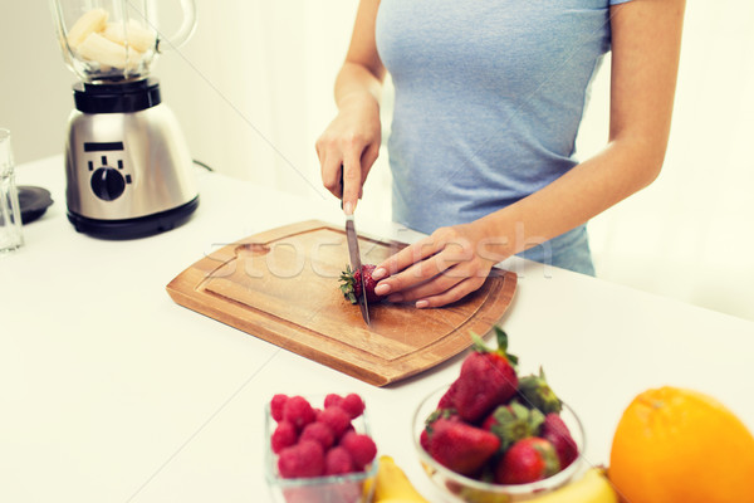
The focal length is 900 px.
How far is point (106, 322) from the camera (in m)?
0.79
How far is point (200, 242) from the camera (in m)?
0.95
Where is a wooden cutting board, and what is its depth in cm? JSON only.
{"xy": [318, 308], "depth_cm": 79.3}
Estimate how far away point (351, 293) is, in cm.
79.5
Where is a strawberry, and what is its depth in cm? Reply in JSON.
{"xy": [485, 379], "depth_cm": 54.1}
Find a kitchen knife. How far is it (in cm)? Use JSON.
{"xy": [356, 265], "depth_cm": 82.6}
